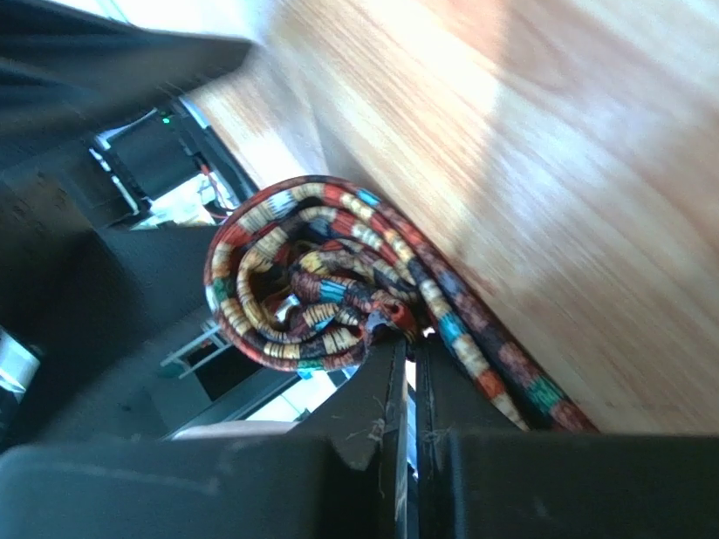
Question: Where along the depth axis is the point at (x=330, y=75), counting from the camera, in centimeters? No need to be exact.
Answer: 11 cm

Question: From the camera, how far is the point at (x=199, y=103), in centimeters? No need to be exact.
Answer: 39 cm

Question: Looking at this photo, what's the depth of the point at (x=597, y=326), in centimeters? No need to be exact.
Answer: 7 cm

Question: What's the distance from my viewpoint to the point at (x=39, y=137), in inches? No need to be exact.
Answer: 5 in

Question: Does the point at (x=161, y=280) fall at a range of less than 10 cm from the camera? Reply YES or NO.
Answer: NO

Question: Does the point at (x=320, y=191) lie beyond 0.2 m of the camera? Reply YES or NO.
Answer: NO

